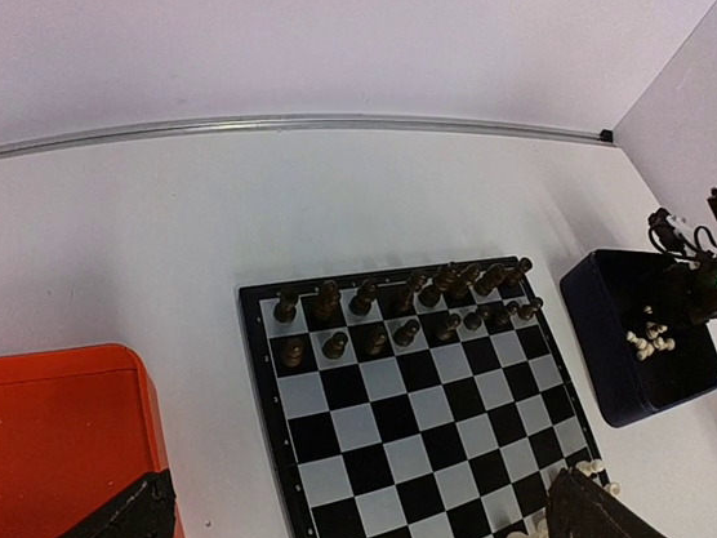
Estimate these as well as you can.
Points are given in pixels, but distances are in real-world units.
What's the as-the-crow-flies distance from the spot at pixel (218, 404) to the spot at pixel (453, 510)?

19.0 cm

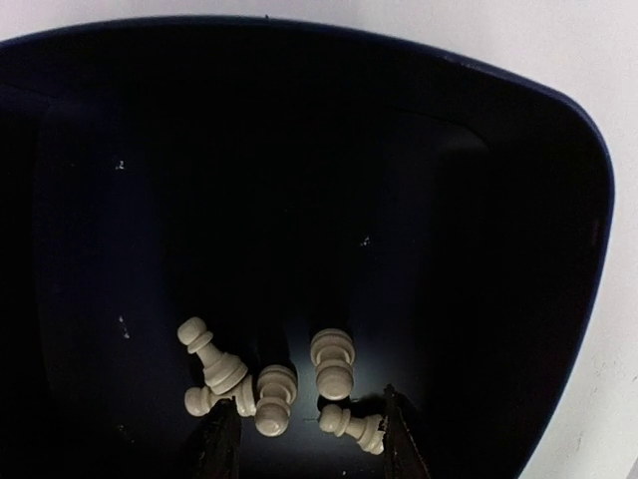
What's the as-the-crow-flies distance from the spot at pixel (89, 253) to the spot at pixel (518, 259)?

15.1 cm

